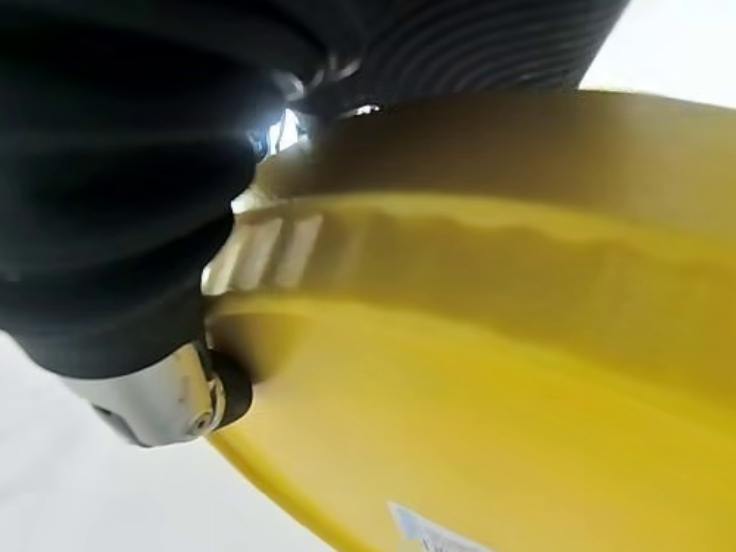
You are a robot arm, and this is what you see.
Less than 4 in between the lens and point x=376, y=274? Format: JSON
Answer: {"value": true}
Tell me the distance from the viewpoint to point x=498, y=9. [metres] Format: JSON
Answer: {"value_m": 0.060}
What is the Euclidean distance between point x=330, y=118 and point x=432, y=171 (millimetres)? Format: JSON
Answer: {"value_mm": 32}
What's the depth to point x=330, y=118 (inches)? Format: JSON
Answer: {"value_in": 3.5}
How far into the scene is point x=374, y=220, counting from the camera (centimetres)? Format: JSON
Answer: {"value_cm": 6.6}
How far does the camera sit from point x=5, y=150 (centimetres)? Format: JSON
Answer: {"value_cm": 4.8}
